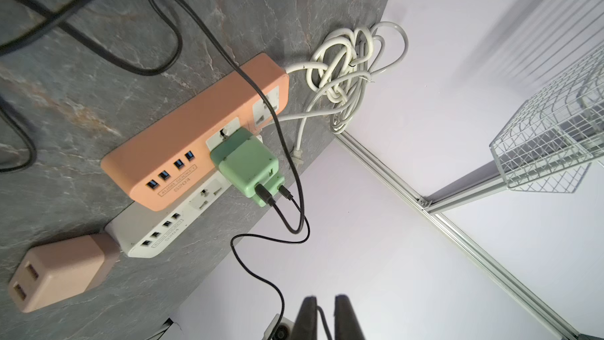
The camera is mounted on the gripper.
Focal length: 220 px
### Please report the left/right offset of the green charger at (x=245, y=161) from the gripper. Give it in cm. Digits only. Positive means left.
6.5

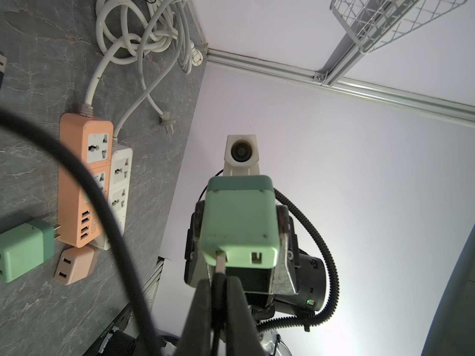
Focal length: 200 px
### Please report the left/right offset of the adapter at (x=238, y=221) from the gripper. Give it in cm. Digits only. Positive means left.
-1.2

